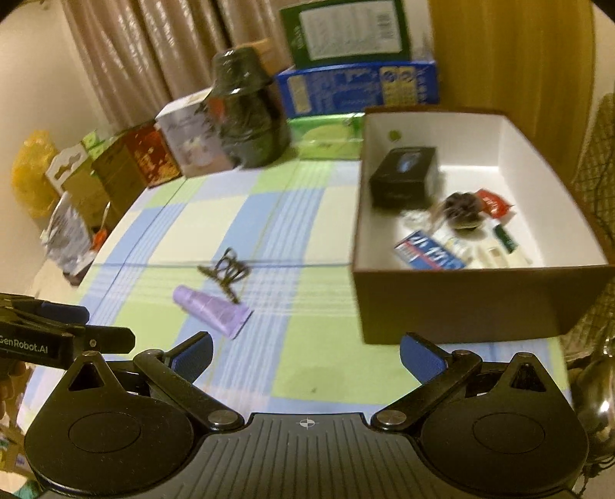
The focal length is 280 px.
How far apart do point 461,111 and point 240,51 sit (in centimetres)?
39.3

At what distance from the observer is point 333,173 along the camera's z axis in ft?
1.647

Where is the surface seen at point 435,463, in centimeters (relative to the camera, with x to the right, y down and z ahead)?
(2.4, 3.7, 4.0)

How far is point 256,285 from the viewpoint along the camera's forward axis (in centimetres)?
36.5

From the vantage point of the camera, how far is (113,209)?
1.054 metres

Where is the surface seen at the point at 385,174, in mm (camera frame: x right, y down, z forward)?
(108, -126, 368)

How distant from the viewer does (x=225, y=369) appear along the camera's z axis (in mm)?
289

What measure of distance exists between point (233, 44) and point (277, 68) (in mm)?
1052

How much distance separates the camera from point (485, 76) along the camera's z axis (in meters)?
0.409

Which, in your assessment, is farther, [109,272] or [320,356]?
[109,272]

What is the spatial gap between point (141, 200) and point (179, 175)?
4.72 inches

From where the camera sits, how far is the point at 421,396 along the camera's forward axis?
0.209ft

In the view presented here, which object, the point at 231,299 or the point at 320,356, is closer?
the point at 320,356

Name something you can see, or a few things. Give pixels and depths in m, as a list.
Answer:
- purple tube (211, 310): 0.334 m
- black case (404, 177): 0.349 m
- brown cardboard box (454, 303): 0.198 m
- blue pack (429, 255): 0.298 m

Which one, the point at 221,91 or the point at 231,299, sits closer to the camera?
the point at 231,299

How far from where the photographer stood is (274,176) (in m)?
0.538

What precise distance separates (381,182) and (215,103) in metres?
0.371

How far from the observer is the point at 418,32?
30.1 centimetres
